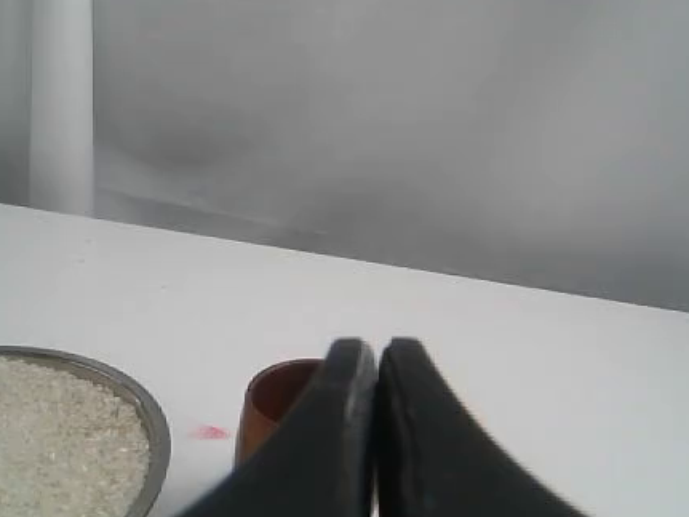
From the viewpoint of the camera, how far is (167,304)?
64.5cm

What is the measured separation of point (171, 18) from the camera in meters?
0.86

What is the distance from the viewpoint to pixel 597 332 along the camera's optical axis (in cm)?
65.5

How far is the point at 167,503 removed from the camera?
43.5 centimetres

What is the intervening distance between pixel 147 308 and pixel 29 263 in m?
0.14

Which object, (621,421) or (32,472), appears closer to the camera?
(32,472)

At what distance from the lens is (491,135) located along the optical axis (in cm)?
80.2

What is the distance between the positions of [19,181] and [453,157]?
1.635 feet

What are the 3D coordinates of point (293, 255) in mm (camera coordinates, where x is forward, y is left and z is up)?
(756, 49, 3)

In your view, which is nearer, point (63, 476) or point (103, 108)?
point (63, 476)

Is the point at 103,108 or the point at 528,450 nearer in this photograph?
the point at 528,450

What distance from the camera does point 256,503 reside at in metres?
0.07

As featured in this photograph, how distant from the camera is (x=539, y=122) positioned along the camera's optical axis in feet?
2.57

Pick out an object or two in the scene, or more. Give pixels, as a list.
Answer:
- cup [270,405]

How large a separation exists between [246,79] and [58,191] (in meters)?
0.24

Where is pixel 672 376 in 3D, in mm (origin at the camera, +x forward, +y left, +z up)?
(597, -247, -89)

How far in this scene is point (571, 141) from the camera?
779 millimetres

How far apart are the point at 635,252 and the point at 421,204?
226 mm
